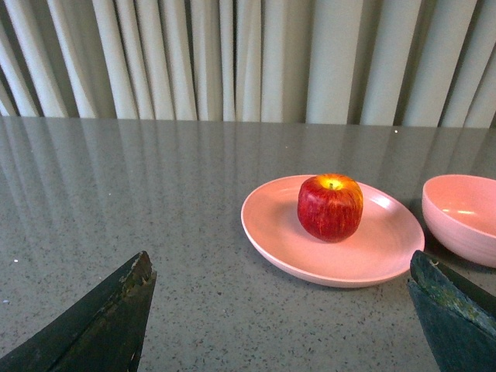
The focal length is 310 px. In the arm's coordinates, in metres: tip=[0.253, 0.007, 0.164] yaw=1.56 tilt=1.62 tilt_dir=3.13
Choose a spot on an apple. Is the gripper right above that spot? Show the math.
Apple: pixel (329, 197)
Spot straight below the gripper: below the image
Error right in the image ~ 0.076 m
Error up in the image ~ 0.186 m
Image right, in the arm's axes = (cos(yaw), sin(yaw)) = (cos(1.56), sin(1.56)) = (0.011, 1.000)
Image up, in the arm's axes = (-sin(yaw), cos(yaw)) = (-1.000, 0.011)
Move = error right * image right + error up * image up = 0.076 * (0.011, 1.000) + 0.186 * (-1.000, 0.011) = (-0.185, 0.078) m
New position = tip + move = (0.253, 0.007) + (-0.185, 0.078) = (0.068, 0.085) m
Distance to move = sqrt((-0.185)**2 + 0.078**2) = 0.201 m
Lined up (within 0.02 m)? 0.201 >= 0.02, so no
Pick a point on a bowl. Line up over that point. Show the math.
Bowl: pixel (459, 201)
Spot straight below the gripper: below the image
Error right in the image ~ 0.256 m
Error up in the image ~ 0.246 m
Image right, in the arm's axes = (cos(yaw), sin(yaw)) = (cos(1.56), sin(1.56)) = (0.011, 1.000)
Image up, in the arm's axes = (-sin(yaw), cos(yaw)) = (-1.000, 0.011)
Move = error right * image right + error up * image up = 0.256 * (0.011, 1.000) + 0.246 * (-1.000, 0.011) = (-0.243, 0.259) m
New position = tip + move = (0.253, 0.007) + (-0.243, 0.259) = (0.010, 0.266) m
Distance to move = sqrt((-0.243)**2 + 0.259**2) = 0.355 m
Lined up before moving (within 0.02 m)? 0.355 >= 0.02, so no
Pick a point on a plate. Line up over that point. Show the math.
Plate: pixel (374, 256)
Spot straight below the gripper: below the image
Error right in the image ~ 0.130 m
Error up in the image ~ 0.172 m
Image right, in the arm's axes = (cos(yaw), sin(yaw)) = (cos(1.56), sin(1.56)) = (0.011, 1.000)
Image up, in the arm's axes = (-sin(yaw), cos(yaw)) = (-1.000, 0.011)
Move = error right * image right + error up * image up = 0.130 * (0.011, 1.000) + 0.172 * (-1.000, 0.011) = (-0.171, 0.132) m
New position = tip + move = (0.253, 0.007) + (-0.171, 0.132) = (0.082, 0.139) m
Distance to move = sqrt((-0.171)**2 + 0.132**2) = 0.216 m
Lined up before moving (within 0.02 m)? 0.216 >= 0.02, so no
